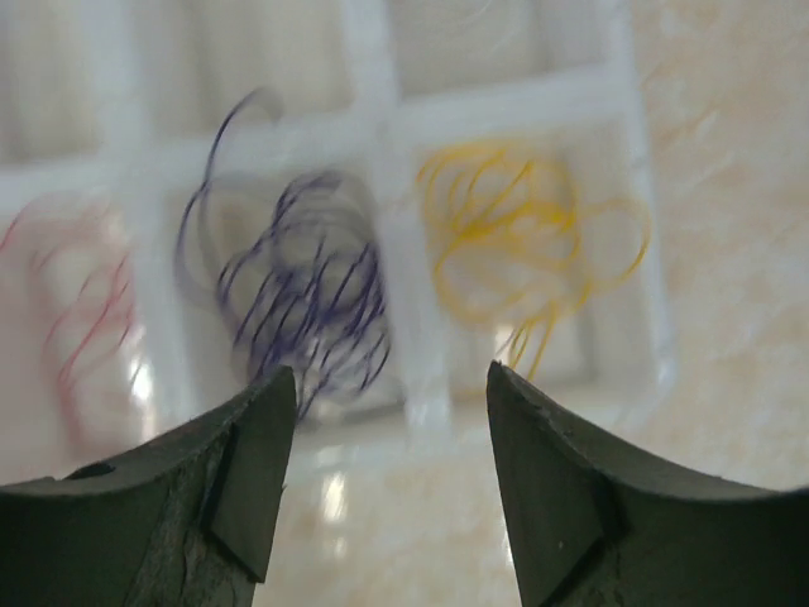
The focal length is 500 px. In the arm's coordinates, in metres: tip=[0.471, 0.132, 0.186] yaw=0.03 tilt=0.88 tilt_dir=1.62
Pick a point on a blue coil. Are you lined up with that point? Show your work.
Blue coil: pixel (316, 321)
Where the gripper would land if it went straight down: (398, 351)
Gap right in the image ≈ -0.051 m
Gap up in the image ≈ 0.013 m
Image right, in the arm's axes = (cos(yaw), sin(yaw)) = (cos(0.03), sin(0.03)) = (1.000, 0.030)
Image up, in the arm's axes = (-sin(yaw), cos(yaw)) = (-0.030, 1.000)
Move = gap right × image right + gap up × image up = -0.051 × (1.000, 0.030) + 0.013 × (-0.030, 1.000) = (-0.051, 0.011) m
New position = tip + move = (0.471, 0.132) + (-0.051, 0.011) = (0.420, 0.143) m
Distance to move = √((-0.051)² + 0.011²) = 0.052 m
Lined up (within 0.02 m)? 0.052 ≥ 0.02, so no
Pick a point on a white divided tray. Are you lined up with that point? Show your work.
White divided tray: pixel (119, 89)
Where the gripper would land if it went straight down: (398, 351)
Gap right in the image ≈ -0.133 m
Gap up in the image ≈ 0.124 m
Image right, in the arm's axes = (cos(yaw), sin(yaw)) = (cos(0.03), sin(0.03)) = (1.000, 0.030)
Image up, in the arm's axes = (-sin(yaw), cos(yaw)) = (-0.030, 1.000)
Move = gap right × image right + gap up × image up = -0.133 × (1.000, 0.030) + 0.124 × (-0.030, 1.000) = (-0.137, 0.120) m
New position = tip + move = (0.471, 0.132) + (-0.137, 0.120) = (0.334, 0.252) m
Distance to move = √((-0.137)² + 0.120²) = 0.182 m
Lined up (within 0.02 m)? 0.182 ≥ 0.02, so no
